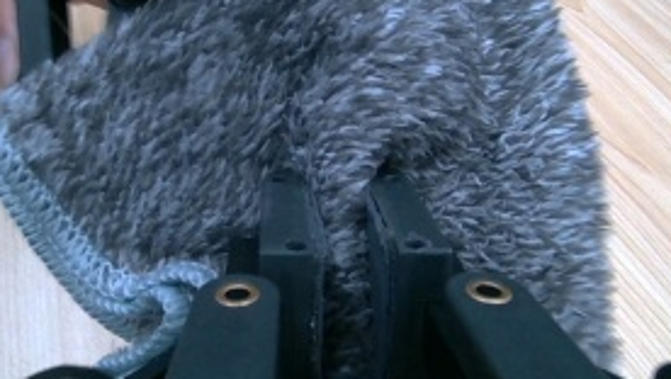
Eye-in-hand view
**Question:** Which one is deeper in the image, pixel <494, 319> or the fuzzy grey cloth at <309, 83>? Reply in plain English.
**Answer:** The fuzzy grey cloth at <309, 83> sits farther back.

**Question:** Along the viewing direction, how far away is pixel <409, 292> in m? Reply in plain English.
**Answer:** Looks like 0.077 m.

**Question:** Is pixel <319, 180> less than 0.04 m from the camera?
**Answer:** No.

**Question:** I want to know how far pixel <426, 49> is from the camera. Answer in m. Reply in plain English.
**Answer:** The camera is 0.096 m from pixel <426, 49>.

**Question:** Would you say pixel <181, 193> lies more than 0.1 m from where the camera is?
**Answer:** No.

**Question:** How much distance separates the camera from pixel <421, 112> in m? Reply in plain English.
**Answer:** Depth: 0.095 m.

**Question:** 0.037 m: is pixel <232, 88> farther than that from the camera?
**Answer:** Yes.

